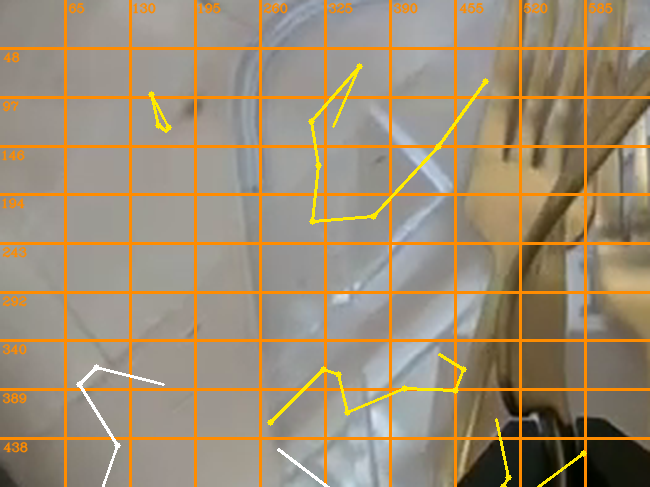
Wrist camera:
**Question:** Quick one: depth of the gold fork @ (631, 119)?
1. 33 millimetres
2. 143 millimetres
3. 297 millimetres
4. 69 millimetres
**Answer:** 2. 143 millimetres

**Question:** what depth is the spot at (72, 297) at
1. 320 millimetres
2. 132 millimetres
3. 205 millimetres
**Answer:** 3. 205 millimetres

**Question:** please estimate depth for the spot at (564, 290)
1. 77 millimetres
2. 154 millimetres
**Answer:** 2. 154 millimetres

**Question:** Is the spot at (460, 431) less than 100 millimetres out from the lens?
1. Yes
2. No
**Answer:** 2. No

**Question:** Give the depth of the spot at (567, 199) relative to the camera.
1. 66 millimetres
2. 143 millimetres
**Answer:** 2. 143 millimetres

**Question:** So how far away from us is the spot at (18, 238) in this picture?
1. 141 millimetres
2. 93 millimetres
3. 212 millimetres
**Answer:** 3. 212 millimetres

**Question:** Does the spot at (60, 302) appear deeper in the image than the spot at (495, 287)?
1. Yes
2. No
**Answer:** 1. Yes

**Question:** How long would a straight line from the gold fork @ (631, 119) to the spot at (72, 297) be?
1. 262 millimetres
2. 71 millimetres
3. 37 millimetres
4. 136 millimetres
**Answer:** 4. 136 millimetres

